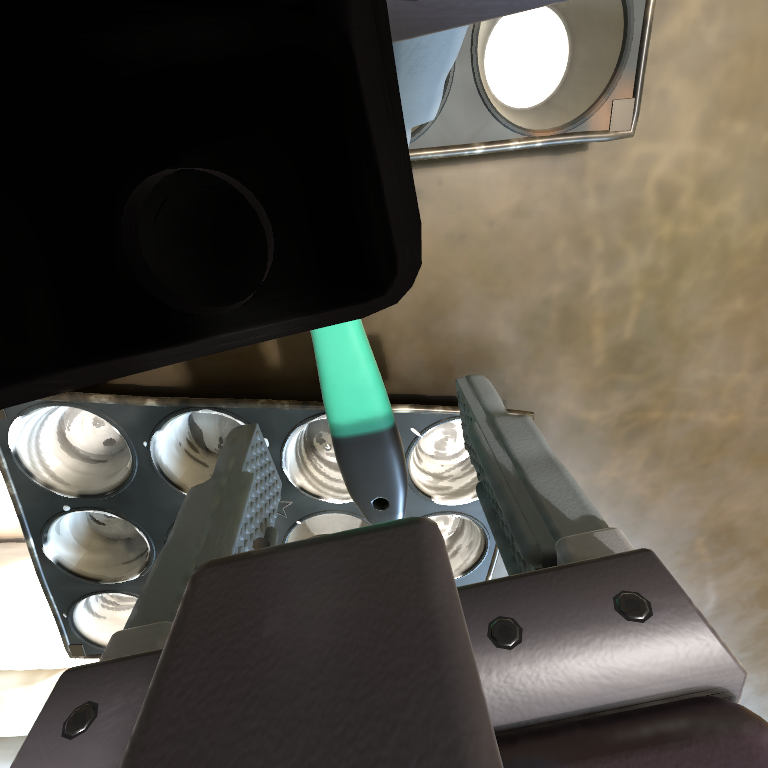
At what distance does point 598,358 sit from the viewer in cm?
26.9

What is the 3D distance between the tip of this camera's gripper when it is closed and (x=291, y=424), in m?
0.094

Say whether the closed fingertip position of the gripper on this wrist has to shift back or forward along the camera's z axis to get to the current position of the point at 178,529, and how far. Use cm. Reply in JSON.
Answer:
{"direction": "back", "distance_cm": 4.7}

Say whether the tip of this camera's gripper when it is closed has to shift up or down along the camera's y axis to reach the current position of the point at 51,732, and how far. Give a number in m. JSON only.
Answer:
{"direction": "down", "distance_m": 0.031}

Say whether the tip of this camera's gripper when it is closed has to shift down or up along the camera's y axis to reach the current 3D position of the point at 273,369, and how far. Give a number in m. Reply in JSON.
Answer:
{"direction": "up", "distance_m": 0.026}

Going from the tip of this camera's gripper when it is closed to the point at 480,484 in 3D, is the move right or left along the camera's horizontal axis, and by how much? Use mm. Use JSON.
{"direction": "right", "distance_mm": 36}

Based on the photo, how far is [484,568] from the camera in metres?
0.301

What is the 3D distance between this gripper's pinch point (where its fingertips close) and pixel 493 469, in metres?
0.060

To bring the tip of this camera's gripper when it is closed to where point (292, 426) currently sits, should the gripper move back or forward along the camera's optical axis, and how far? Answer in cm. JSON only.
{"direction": "forward", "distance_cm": 8.4}

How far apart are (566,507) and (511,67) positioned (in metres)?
0.199

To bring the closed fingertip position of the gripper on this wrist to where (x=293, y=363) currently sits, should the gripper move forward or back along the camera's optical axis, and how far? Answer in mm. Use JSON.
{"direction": "forward", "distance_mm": 98}

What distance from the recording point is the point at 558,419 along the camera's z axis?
28.7 centimetres

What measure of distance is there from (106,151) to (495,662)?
0.231 ft

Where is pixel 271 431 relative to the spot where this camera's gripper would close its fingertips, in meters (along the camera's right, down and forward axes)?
(-0.054, 0.008, 0.084)

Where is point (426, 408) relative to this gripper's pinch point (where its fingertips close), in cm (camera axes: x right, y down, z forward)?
(3.0, -0.4, 8.4)

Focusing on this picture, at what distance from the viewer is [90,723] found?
2.45 inches

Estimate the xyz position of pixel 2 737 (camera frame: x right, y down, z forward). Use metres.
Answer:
(-1.385, 1.283, 1.621)

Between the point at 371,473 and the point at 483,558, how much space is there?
7.07 inches

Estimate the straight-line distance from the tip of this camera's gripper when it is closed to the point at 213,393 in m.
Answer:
0.139

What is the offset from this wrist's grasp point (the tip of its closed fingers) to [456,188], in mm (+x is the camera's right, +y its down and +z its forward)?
(43, -114, 63)
